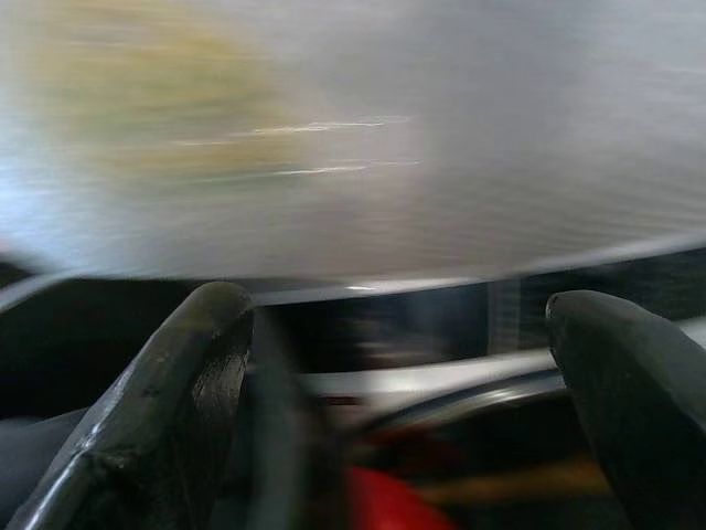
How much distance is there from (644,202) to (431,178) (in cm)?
8.7

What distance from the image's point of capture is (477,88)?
0.438ft

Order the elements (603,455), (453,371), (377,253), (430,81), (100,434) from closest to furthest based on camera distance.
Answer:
(100,434)
(603,455)
(430,81)
(377,253)
(453,371)

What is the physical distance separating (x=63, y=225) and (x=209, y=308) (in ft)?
0.545

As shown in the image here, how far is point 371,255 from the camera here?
0.202 m

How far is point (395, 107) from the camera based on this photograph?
138 millimetres

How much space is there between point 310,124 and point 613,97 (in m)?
0.093

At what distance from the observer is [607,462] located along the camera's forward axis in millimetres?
79

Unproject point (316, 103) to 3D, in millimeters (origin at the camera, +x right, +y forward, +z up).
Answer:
(-12, 136, 49)

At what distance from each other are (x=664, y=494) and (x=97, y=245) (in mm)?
219

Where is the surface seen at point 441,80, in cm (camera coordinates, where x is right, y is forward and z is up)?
(2.5, 13.2, 5.4)

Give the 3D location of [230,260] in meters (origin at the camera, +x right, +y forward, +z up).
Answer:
(-0.057, 0.201, 0.002)

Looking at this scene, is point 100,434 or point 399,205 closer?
point 100,434

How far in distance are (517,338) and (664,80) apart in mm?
235

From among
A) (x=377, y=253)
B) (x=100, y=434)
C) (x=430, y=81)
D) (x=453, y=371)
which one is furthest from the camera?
(x=453, y=371)

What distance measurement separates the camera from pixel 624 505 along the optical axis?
0.251ft

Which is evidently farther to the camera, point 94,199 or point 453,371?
point 453,371

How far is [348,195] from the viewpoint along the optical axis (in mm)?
166

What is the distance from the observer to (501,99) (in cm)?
13.6

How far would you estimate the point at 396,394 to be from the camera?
15.54 inches

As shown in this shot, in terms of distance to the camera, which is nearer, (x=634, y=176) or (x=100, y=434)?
(x=100, y=434)

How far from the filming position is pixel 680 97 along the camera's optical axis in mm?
137
